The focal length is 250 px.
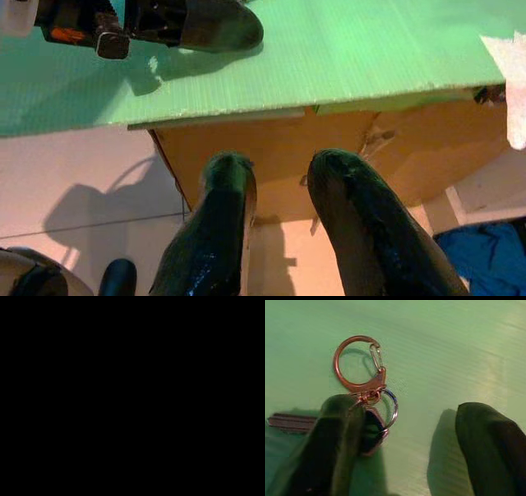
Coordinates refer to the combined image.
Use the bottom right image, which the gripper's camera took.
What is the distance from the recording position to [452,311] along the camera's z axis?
146 mm

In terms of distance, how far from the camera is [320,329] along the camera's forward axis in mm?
130

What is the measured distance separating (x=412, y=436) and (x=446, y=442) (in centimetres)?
1.5

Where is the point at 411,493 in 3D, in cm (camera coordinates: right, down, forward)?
(0.6, 3.6, 9.7)

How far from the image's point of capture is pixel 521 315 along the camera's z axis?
0.492 feet

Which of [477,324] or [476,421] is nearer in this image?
[476,421]

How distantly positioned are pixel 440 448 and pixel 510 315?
0.097 meters

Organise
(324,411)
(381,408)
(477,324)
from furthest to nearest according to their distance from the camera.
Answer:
(477,324) > (381,408) > (324,411)

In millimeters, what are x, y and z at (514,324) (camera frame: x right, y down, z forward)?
(71, -44, 146)

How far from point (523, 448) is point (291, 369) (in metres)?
0.101

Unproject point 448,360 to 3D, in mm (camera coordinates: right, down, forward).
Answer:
(27, -19, 128)

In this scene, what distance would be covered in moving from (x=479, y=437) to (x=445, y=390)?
0.036 m

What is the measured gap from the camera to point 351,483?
9.6 centimetres

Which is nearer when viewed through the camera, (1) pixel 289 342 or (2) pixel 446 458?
(2) pixel 446 458

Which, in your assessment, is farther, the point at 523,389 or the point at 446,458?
the point at 523,389

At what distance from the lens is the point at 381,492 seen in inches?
3.81

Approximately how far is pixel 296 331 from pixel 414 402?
7.3 cm

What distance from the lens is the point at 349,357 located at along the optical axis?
0.406 feet

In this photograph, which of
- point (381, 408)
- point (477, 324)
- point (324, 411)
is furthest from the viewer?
point (477, 324)

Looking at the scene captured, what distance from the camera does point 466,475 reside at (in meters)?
0.102

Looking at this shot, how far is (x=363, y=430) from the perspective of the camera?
107mm

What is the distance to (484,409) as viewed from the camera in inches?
3.95
